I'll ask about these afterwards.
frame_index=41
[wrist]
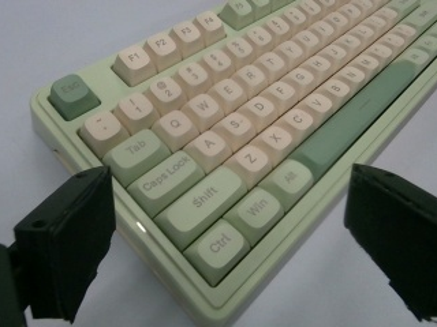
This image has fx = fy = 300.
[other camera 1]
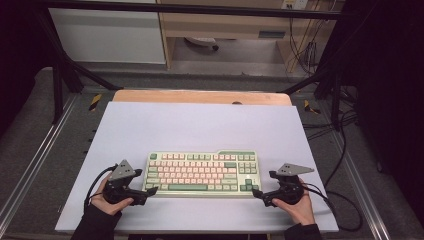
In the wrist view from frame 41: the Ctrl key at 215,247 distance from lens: 0.115 metres
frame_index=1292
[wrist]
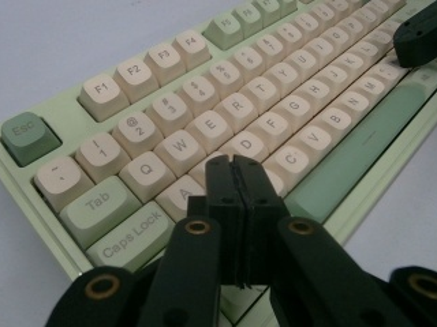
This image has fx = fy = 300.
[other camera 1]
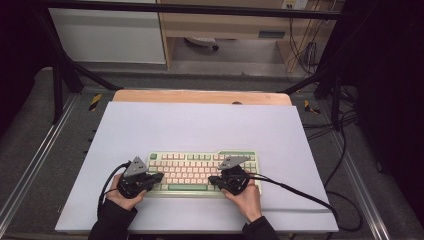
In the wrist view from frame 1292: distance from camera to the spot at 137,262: 0.103 metres
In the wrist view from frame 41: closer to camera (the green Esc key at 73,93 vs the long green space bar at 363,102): the green Esc key
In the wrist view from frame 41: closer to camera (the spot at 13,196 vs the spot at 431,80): the spot at 13,196
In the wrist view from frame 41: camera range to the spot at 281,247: 0.126 metres
